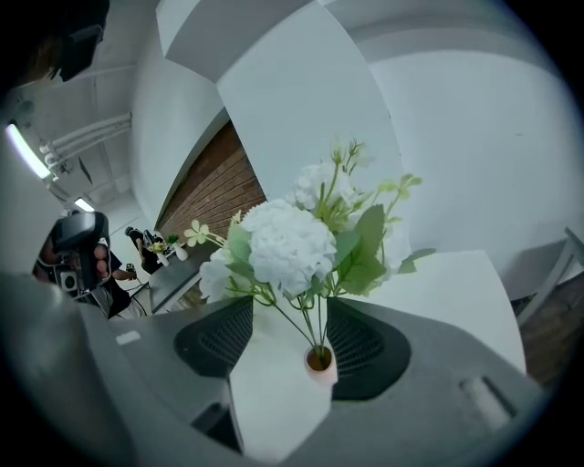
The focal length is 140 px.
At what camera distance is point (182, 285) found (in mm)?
760

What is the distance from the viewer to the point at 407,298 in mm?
241

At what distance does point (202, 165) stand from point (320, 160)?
0.893 metres

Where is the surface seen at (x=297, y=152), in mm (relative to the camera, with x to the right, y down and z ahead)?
(18, -207, 328)

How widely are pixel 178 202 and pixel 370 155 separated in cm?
183.2

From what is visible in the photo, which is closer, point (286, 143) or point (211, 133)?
point (286, 143)

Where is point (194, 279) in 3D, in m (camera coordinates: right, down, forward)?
(-0.674, 0.335, 0.837)

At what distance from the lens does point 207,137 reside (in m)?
0.552

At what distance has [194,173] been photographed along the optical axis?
0.893 metres

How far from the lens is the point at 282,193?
0.424 m

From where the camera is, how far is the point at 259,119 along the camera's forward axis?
1.050ft

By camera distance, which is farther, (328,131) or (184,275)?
(184,275)

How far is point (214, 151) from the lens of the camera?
0.693 metres

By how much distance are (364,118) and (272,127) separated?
231 millimetres

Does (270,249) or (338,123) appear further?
(338,123)

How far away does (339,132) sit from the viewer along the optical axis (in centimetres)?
25.5

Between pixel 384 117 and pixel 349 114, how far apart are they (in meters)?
0.073

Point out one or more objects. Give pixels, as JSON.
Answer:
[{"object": "desk", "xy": [455, 285]}]
